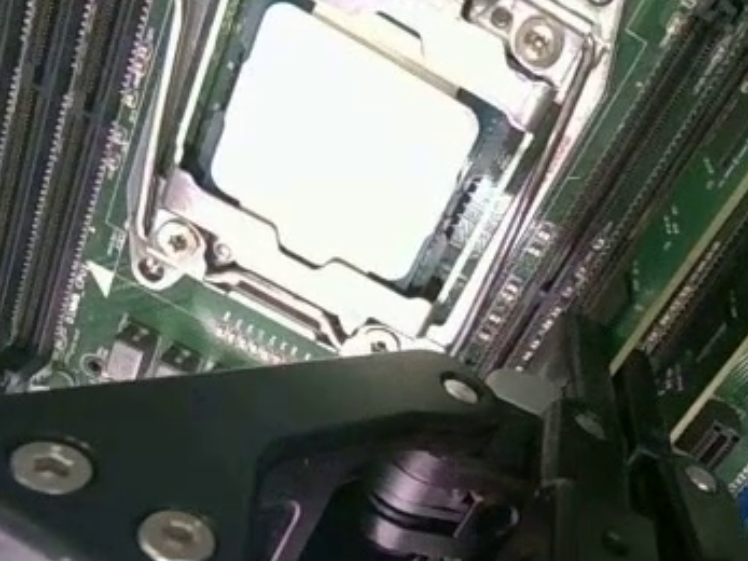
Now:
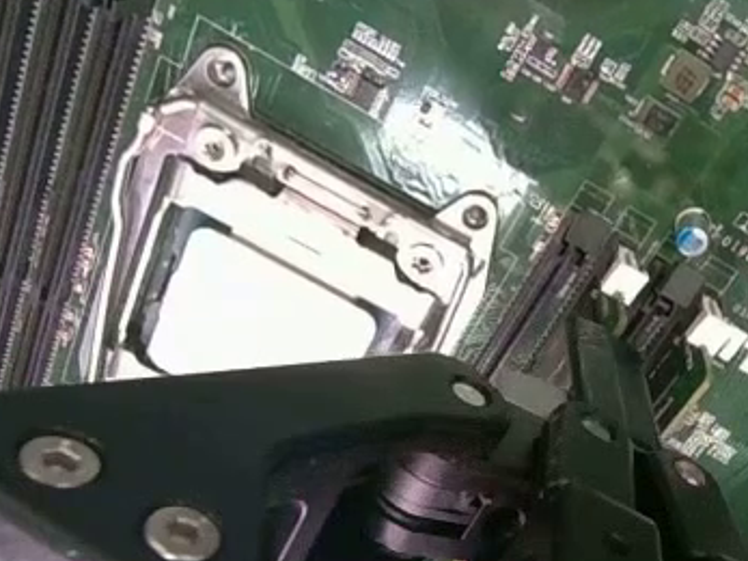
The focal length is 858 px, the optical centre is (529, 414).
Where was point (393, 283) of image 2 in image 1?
[502, 70]
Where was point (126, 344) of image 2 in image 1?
[182, 164]
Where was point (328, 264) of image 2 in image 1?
[426, 47]
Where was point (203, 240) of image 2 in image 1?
[281, 18]
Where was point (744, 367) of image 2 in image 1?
out of view
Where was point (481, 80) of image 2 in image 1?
out of view
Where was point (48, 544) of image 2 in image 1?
on the gripper
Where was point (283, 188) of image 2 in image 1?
out of view
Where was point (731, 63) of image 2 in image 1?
out of view
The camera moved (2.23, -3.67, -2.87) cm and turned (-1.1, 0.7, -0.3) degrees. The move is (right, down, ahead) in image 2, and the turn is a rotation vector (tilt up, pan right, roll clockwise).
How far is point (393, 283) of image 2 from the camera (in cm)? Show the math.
Match in image 1: (502, 70)
Lens distortion: small
With the camera's turn undone = (502, 70) rotated by (1.1, -0.7, 0.3) degrees = (493, 50)
Disparity in y = 50 - 283 = -233 px
Pixels from centre = 50 - 414 = -364 px
Depth = (focal length · move down - pixels from centre · move ahead) / disparity = (858 · (-3.67) - (-364) · (-2.87)) / (-233) = (-3148.86 - 1044.68) / (-233) = -4193.54 / (-233) = 18.0 cm
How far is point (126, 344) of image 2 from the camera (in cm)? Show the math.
Match in image 1: (182, 164)
Lens distortion: small
With the camera's turn undone = (182, 164) rotated by (1.1, -0.7, 0.3) degrees = (169, 143)
Disparity in y = 143 - 344 = -201 px
Pixels from centre = 143 - 414 = -271 px
Depth = (focal length · move down - pixels from centre · move ahead) / disparity = (858 · (-3.67) - (-271) · (-2.87)) / (-201) = (-3148.86 - 777.77) / (-201) = -3926.63 / (-201) = 19.5 cm
